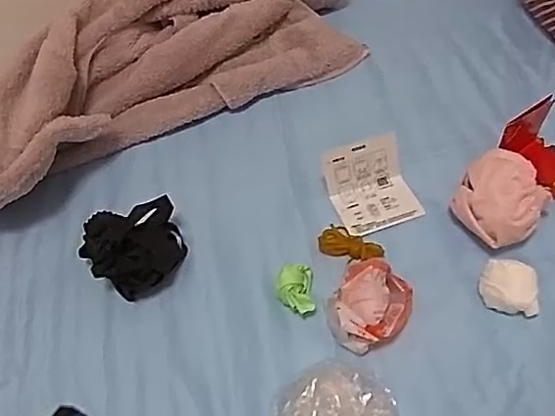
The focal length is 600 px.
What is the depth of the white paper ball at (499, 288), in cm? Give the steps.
True span ≈ 5.9 cm
Opposite edges: (478, 288), (538, 288)
Span in pixels = 538 − 478 = 60 px
Depth = focal length × true span / span in pixels = 600 × 5.9 / 60 = 59.0 cm
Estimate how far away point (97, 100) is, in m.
0.754
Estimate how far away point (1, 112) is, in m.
0.622
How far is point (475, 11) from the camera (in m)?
0.907
